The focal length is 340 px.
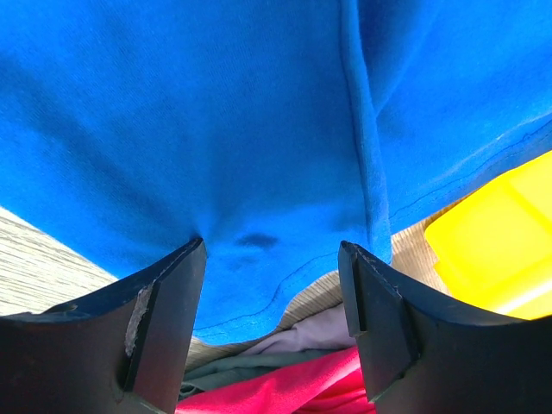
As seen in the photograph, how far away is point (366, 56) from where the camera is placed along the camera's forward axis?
102 mm

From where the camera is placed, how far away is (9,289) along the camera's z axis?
0.441 ft

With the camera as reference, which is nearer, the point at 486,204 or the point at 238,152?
the point at 238,152

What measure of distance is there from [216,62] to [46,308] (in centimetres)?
13.5

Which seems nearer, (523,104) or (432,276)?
(523,104)

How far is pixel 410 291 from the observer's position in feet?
0.29

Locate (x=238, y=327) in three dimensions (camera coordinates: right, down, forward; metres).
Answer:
(-0.023, 0.071, 0.197)

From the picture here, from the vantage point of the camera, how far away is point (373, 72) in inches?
4.16

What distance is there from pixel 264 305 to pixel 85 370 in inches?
5.42

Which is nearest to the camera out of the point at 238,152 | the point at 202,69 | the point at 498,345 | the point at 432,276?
the point at 498,345

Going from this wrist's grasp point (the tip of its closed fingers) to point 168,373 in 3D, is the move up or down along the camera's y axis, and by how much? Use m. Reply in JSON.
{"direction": "down", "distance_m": 0.032}

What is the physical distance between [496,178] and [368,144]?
0.10 meters

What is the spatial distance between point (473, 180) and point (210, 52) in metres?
0.15

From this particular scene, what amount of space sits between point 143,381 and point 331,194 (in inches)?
3.70

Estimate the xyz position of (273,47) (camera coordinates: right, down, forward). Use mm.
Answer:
(-1, -45, 95)

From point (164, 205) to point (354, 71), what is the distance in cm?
8.0

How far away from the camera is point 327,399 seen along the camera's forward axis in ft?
0.68

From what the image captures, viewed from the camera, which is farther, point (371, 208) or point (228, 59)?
point (371, 208)

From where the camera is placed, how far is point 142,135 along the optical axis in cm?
10.2

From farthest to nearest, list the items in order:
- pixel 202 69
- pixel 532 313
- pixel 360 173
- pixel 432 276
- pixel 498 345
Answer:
pixel 432 276, pixel 532 313, pixel 360 173, pixel 202 69, pixel 498 345

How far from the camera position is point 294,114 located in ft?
0.37

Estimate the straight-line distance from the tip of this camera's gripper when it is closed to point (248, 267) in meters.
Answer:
0.02

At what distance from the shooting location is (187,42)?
0.09 meters

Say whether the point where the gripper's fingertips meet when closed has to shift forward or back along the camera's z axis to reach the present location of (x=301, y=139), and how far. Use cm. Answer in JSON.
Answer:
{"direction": "back", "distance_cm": 2.9}

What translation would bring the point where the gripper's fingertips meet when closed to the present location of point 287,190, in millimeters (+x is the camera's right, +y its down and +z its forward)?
(7, -24, -16)

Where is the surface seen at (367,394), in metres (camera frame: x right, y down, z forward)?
(0.029, 0.060, 0.107)

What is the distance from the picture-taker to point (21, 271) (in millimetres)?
129
